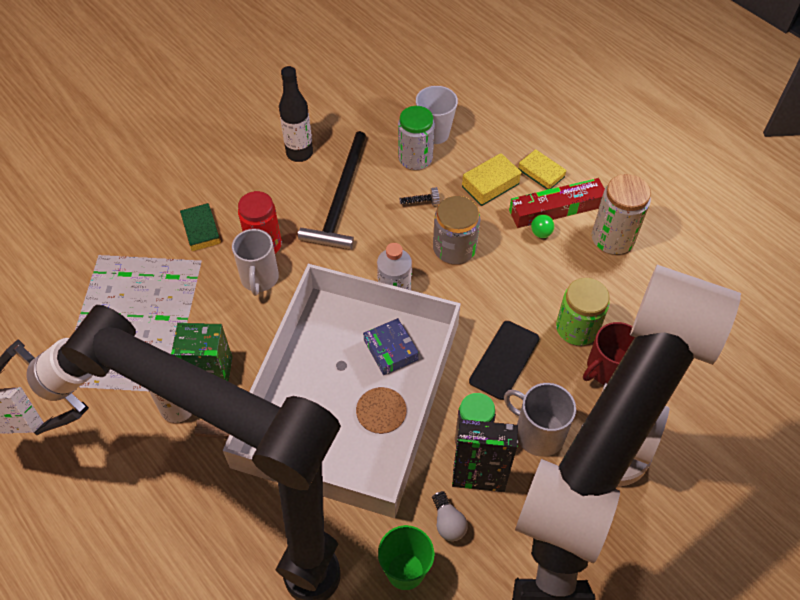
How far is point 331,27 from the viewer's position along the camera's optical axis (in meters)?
2.139

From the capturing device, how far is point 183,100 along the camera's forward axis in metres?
2.000

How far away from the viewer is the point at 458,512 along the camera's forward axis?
1.423m

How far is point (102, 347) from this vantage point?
3.783 feet

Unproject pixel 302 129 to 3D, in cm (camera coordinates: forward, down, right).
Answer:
(182.1, -35.6, -20.4)

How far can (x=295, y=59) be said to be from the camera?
6.812 feet

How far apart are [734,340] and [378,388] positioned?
0.681 meters

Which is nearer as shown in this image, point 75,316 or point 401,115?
point 75,316

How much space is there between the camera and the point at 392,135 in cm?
194.1

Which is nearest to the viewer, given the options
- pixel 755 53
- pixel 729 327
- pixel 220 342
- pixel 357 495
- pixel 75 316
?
pixel 729 327

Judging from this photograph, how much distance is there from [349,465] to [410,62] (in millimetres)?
1025

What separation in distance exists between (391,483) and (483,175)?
69.0 centimetres

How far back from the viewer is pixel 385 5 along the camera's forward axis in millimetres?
2185

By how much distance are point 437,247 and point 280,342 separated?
371 millimetres

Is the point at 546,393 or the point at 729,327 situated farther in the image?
the point at 546,393

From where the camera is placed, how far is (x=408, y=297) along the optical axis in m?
1.634

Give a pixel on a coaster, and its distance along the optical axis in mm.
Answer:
[381,410], 1563 mm

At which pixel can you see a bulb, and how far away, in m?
[449, 518], 1.411 m

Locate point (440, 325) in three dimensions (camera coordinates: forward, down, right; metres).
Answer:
(1.666, 0.049, 0.077)
